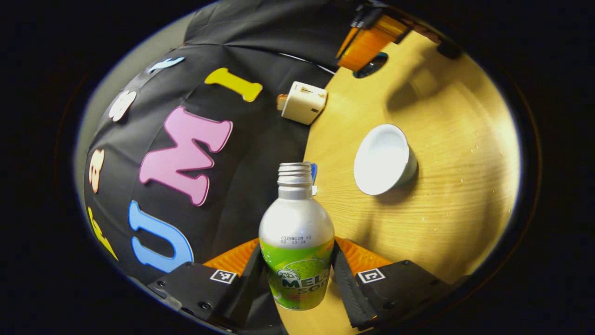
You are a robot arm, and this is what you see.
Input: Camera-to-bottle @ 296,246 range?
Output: 8.0 centimetres.
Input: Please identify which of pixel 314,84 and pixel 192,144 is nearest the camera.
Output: Pixel 192,144.
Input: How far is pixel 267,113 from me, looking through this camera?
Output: 58.3 centimetres.
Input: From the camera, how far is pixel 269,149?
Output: 55.5 centimetres.
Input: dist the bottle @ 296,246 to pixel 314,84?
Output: 70.8 centimetres.
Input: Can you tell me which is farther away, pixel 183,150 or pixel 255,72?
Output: Pixel 255,72.
